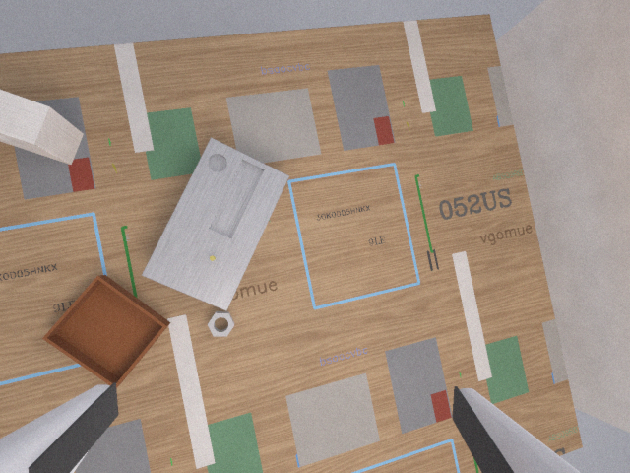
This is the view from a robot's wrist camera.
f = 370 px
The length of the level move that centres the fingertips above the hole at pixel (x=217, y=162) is 5.9 inches.
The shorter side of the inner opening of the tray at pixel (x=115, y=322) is 2.9 inches.
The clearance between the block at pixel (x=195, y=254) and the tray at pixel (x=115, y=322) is 1.2 inches.
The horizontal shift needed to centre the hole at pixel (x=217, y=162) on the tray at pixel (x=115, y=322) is 8.2 inches.
